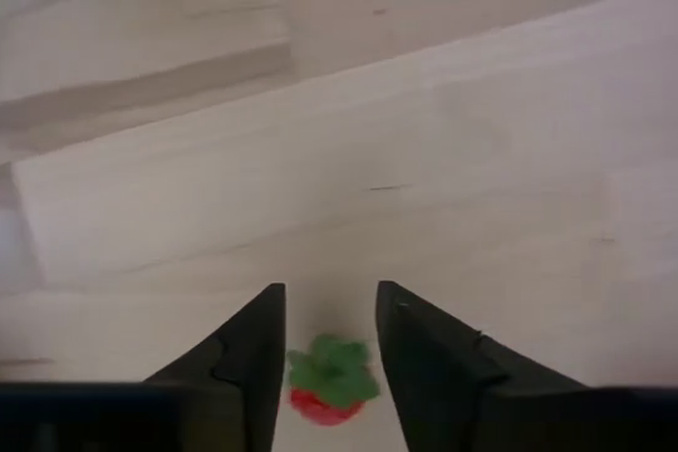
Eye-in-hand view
Q1. Does the small red leafy strawberry fit in 0.055 meters of space side to side?
A1. yep

